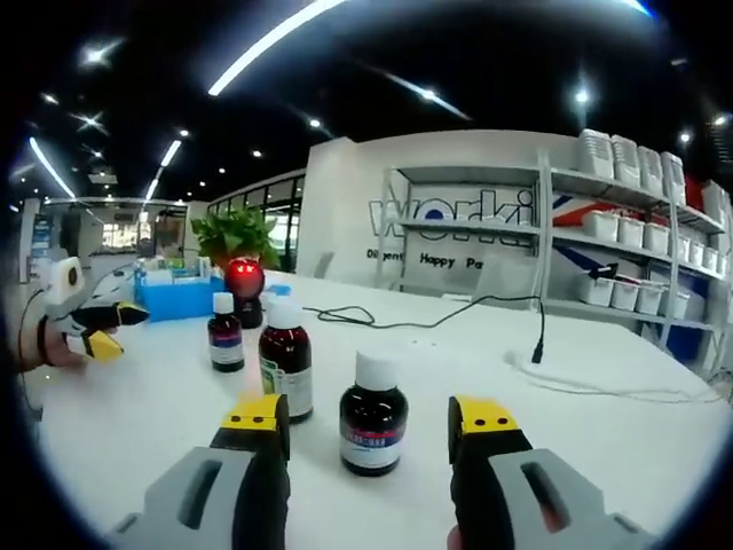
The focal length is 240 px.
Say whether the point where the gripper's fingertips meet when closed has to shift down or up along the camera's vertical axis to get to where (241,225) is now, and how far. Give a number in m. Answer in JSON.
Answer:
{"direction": "up", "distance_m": 0.255}

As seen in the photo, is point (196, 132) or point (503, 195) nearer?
point (503, 195)

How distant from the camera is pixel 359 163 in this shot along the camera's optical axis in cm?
300.8

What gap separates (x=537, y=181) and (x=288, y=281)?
93.22 inches

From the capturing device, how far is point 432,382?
0.987 feet

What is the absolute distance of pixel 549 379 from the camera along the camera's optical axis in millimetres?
276

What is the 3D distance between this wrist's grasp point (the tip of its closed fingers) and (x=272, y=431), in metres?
0.077

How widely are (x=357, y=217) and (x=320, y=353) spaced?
2.821m

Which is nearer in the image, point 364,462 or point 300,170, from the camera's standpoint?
point 364,462

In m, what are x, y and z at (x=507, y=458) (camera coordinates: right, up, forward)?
(0.039, -0.052, 0.050)

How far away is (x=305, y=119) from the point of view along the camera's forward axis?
9.186 feet

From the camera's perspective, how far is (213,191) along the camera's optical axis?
504.9 cm

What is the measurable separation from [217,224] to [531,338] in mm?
999

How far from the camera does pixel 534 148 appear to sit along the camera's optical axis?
6.436 feet

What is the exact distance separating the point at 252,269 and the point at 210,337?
20.5cm

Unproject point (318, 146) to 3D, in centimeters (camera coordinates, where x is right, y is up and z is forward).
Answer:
(-84.6, 202.3, 313.3)

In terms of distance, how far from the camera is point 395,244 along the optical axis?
275.4 cm

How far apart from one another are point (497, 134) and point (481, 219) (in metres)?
1.083

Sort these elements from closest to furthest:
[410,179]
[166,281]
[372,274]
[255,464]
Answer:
1. [255,464]
2. [166,281]
3. [410,179]
4. [372,274]

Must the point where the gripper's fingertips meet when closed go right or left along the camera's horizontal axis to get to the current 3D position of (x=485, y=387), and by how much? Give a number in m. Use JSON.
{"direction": "right", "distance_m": 0.135}

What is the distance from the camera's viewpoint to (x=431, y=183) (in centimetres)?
256.7

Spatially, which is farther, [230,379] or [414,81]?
[414,81]

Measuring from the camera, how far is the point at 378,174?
2890 mm

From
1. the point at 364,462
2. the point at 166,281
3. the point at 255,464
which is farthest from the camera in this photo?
the point at 166,281

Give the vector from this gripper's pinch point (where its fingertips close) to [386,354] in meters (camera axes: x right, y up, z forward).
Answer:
(-0.005, 0.011, 0.017)

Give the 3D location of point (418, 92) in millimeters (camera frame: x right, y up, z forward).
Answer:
(479, 2140, 2088)

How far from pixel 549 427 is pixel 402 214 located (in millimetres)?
2680
